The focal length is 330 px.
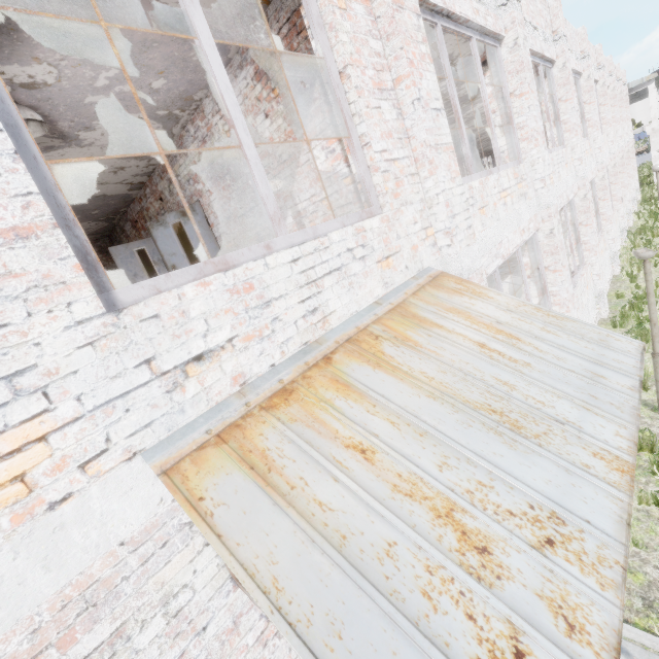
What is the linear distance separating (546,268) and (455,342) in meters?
6.10

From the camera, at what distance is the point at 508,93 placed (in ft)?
20.6

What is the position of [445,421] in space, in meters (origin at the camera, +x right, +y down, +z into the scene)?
(0.67, 0.54, 1.92)

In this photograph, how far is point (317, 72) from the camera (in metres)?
3.57

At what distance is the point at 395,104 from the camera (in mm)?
3414

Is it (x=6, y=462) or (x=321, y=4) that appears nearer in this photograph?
(x=6, y=462)

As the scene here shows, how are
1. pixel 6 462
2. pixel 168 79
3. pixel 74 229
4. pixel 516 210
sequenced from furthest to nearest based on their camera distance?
pixel 516 210 → pixel 168 79 → pixel 74 229 → pixel 6 462

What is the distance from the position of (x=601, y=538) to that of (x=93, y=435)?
2329 mm

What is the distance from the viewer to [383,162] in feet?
10.5

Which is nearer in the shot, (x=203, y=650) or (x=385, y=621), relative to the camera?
(x=385, y=621)

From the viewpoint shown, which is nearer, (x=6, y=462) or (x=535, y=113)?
(x=6, y=462)

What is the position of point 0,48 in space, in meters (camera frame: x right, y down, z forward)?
(-2.92, -2.49, 2.93)

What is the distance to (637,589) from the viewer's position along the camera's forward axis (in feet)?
13.7

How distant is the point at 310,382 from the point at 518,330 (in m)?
1.83

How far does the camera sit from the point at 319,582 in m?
1.26

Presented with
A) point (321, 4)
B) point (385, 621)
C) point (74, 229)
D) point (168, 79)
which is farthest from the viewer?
point (168, 79)

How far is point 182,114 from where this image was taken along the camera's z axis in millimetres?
5102

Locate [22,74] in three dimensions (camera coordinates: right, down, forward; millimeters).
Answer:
(-3055, -2533, 3275)

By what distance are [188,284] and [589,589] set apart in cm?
229

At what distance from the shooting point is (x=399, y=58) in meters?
3.27

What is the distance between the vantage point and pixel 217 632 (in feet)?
6.05

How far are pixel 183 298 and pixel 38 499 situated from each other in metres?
1.08

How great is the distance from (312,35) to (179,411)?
135 inches
